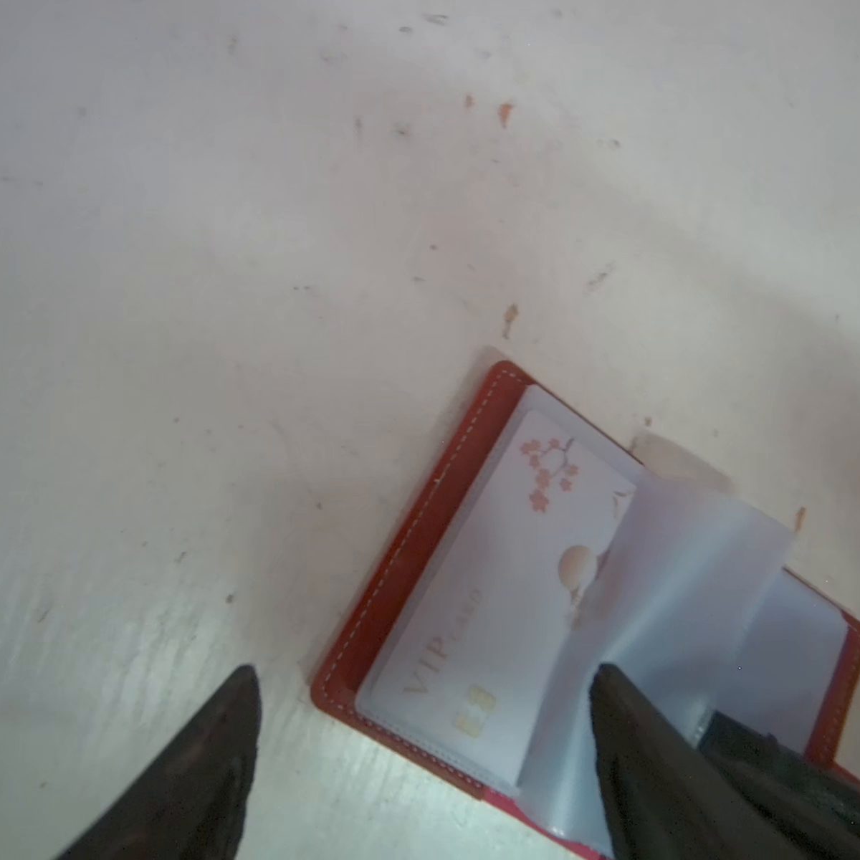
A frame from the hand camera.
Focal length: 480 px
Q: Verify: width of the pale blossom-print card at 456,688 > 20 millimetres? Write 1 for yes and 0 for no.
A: 1
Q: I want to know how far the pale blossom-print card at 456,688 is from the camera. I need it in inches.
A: 5.5
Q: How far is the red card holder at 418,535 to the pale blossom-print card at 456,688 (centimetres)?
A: 4.3
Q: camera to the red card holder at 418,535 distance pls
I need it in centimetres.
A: 14.0
